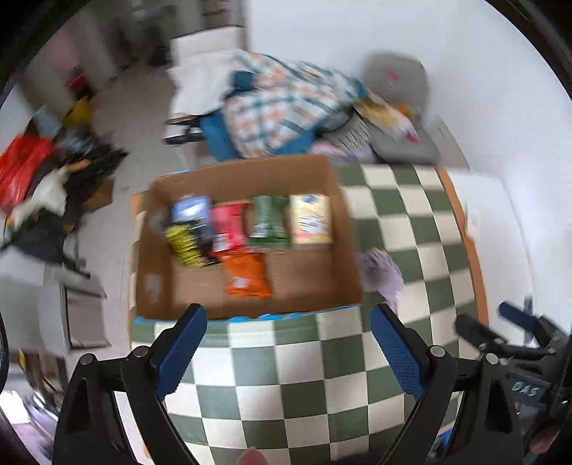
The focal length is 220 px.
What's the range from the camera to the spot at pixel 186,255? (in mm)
around 356 mm
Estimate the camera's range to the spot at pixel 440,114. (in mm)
around 825 mm
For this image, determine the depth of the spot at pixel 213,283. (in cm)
around 38.7 cm
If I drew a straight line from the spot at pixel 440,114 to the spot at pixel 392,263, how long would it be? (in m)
around 1.073 m
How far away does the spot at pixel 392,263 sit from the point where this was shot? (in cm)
around 37.4 cm
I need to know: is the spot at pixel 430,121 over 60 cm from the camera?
yes
